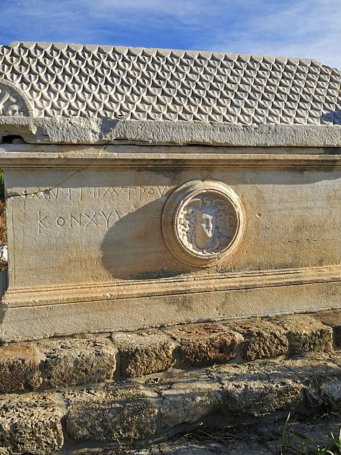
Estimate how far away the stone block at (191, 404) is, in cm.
271.9
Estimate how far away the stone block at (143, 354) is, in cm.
293.2
